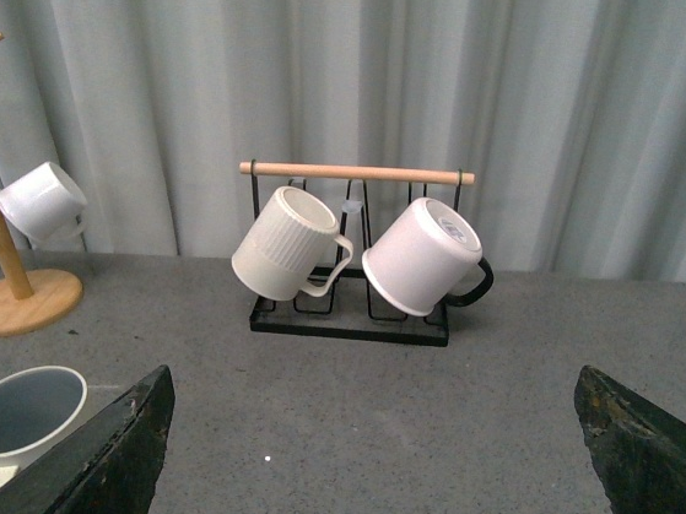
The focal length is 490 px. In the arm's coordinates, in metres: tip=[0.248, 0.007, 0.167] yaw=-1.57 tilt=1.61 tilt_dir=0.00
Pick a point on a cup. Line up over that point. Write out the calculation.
Cup: at (21, 420)
Going straight down, the gripper lands: below the picture
Gap right in the picture ≈ -0.245 m
Gap up in the picture ≈ 0.193 m
Picture right, in the arm's axes = (cos(yaw), sin(yaw)) = (cos(-1.57), sin(-1.57)) = (0.001, -1.000)
Picture up, in the arm's axes = (-sin(yaw), cos(yaw)) = (1.000, 0.001)
Move = gap right · picture right + gap up · picture up = -0.245 · (0.001, -1.000) + 0.193 · (1.000, 0.001) = (0.193, 0.245) m
Target = tip + move = (0.248, 0.007) + (0.193, 0.245) = (0.441, 0.252) m
Distance to move = √(0.193² + 0.245²) = 0.312 m
Lined up before the move (within 0.02 m)? 0.312 ≥ 0.02, so no
